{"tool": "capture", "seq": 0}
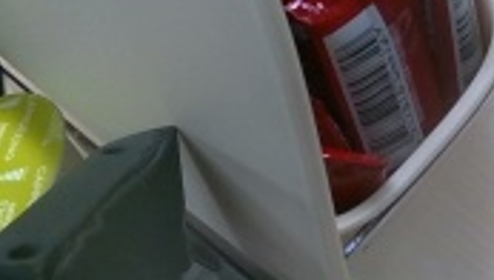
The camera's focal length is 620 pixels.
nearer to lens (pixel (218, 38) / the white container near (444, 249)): Pixel (218, 38)
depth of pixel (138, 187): 3.1 inches
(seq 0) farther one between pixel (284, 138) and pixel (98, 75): Pixel (98, 75)
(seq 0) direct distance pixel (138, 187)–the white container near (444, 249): 2.5 inches
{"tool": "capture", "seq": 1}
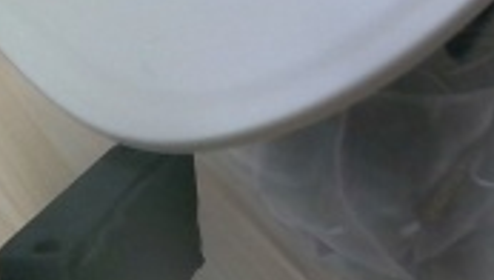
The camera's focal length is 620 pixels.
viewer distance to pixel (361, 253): 4.9 inches
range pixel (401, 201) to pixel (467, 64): 1.2 inches
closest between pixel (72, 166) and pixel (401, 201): Pixel (401, 201)
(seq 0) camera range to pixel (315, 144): 3.0 inches
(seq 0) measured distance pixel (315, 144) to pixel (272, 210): 0.8 inches
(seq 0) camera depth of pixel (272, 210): 3.7 inches
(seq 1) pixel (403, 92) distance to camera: 3.6 inches
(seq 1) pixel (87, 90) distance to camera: 3.6 inches
